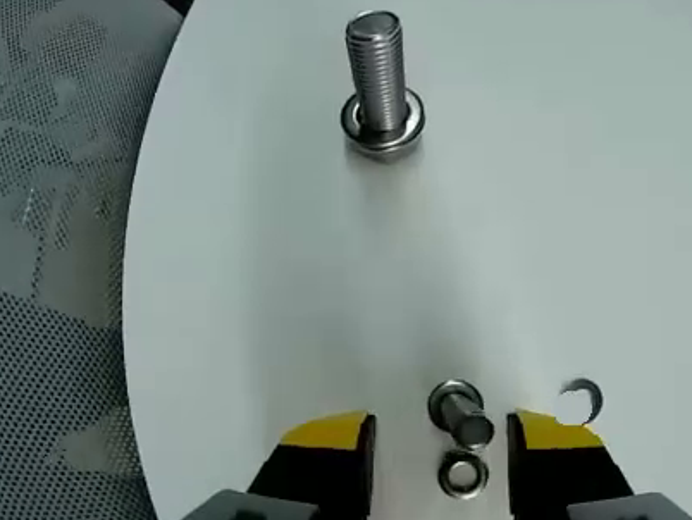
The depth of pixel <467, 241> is 0.14 m.
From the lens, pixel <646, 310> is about 0.12 m away.
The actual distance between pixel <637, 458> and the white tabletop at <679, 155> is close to 0.16 m.
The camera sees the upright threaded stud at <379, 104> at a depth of 0.13 m.
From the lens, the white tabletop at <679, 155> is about 0.13 m away.
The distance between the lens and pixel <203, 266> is 0.16 m.
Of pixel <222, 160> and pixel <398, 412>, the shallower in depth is pixel <398, 412>.
